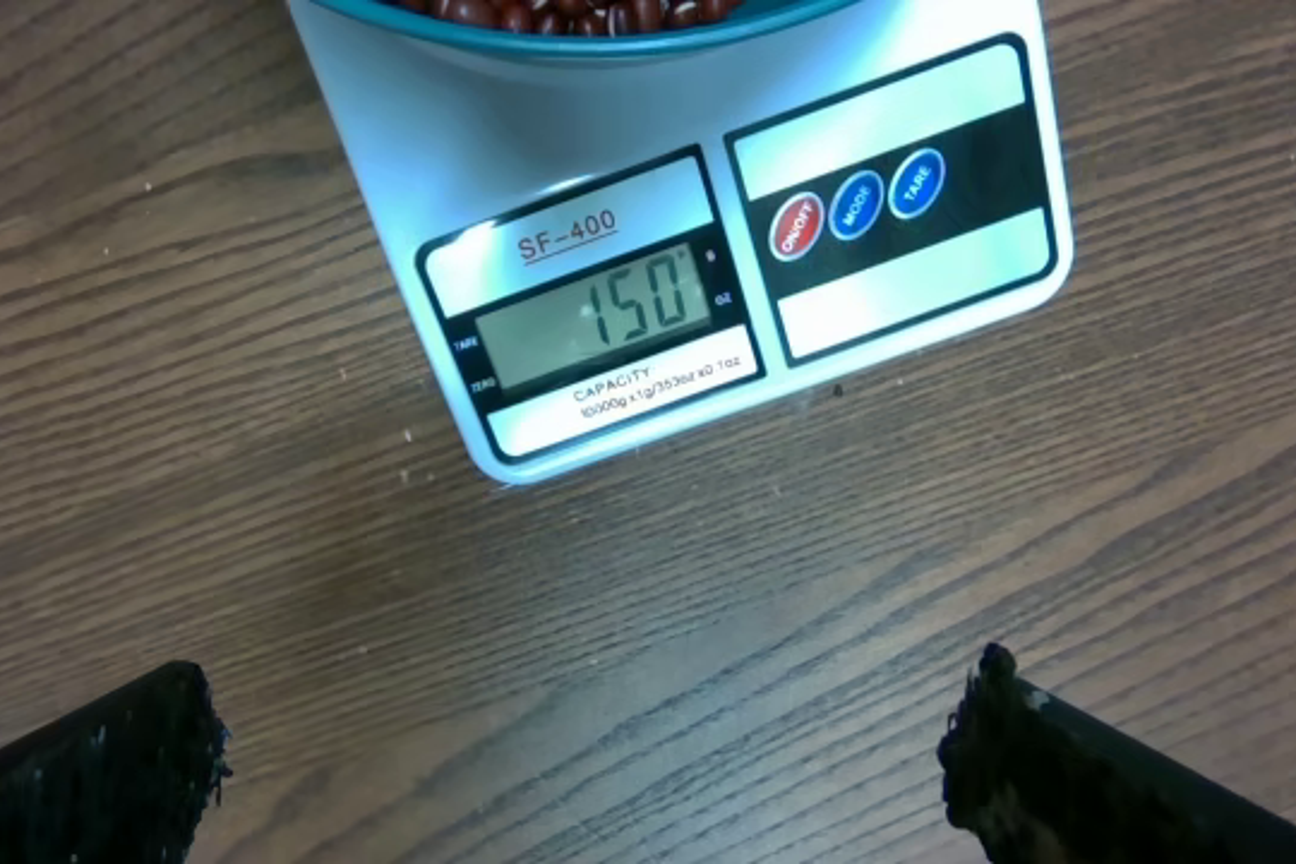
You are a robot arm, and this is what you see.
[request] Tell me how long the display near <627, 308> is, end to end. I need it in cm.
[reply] 5.2 cm
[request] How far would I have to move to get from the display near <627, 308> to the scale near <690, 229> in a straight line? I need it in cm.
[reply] 2.3 cm
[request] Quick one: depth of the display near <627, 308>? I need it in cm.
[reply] 18.1 cm
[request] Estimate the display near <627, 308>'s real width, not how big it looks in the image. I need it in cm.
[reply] 1.8 cm
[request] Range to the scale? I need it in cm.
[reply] 17.7 cm
